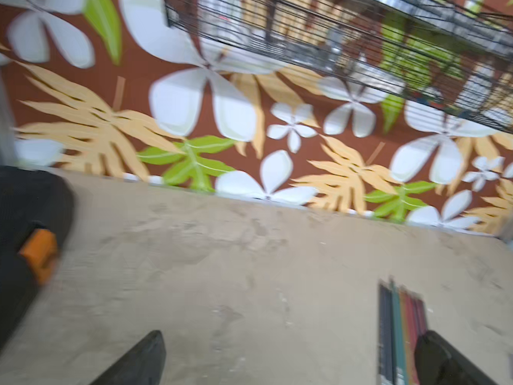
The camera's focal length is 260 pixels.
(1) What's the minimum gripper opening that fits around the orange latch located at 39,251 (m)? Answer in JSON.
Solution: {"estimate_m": 0.041}
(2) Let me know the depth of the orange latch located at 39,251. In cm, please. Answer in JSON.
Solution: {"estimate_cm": 27.9}
